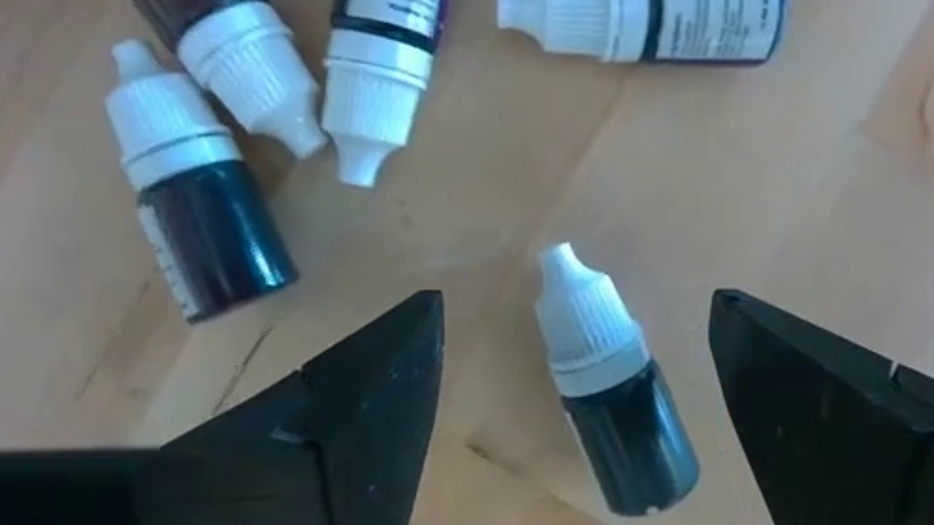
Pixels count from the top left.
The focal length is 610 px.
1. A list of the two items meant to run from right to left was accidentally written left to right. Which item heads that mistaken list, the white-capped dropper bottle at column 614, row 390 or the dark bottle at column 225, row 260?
the dark bottle
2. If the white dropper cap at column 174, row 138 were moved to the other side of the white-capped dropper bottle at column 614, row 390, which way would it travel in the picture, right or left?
right
